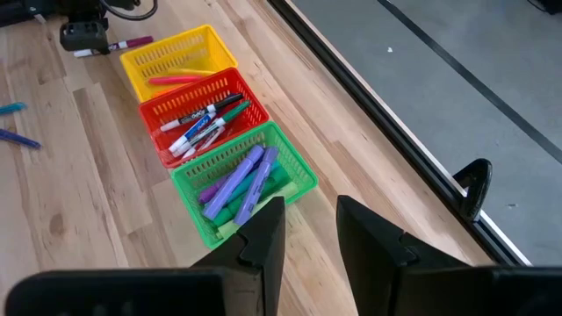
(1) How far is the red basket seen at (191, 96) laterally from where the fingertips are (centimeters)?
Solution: left: 15.3
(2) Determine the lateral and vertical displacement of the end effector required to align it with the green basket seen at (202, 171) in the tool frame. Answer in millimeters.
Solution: left: 122, down: 94
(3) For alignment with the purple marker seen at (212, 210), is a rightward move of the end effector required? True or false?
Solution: False.
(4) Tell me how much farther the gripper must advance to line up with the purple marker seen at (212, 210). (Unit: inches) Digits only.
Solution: 8.2
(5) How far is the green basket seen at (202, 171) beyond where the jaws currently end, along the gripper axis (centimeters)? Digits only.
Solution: 25.0
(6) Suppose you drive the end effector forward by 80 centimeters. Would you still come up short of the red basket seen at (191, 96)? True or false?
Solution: False.
